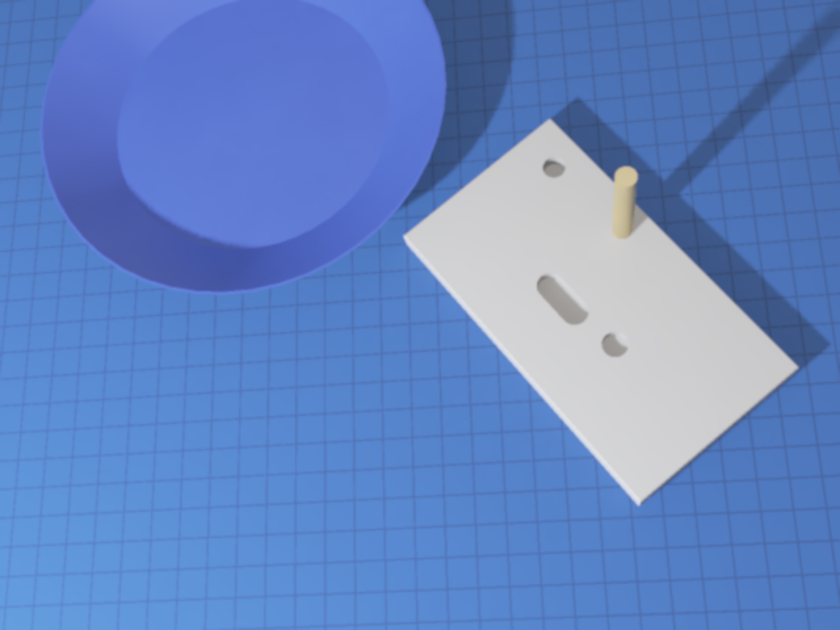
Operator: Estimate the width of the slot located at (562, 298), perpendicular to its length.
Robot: 12 millimeters
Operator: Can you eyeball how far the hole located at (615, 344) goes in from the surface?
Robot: 5 millimeters
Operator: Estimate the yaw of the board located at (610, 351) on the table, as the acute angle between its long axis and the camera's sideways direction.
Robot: 51°
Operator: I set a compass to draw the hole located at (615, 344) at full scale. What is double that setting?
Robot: 12 millimeters
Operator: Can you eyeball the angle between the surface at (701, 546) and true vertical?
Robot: 90°
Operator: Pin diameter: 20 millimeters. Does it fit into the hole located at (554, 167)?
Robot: no
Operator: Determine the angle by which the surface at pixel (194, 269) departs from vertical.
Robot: 54°
